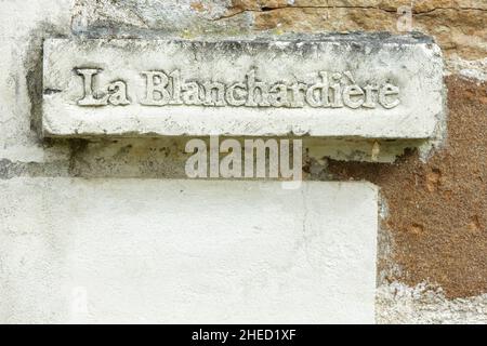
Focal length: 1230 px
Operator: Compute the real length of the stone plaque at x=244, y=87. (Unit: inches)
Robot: 17.5 in
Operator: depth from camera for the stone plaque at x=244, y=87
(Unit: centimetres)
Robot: 137.9 cm
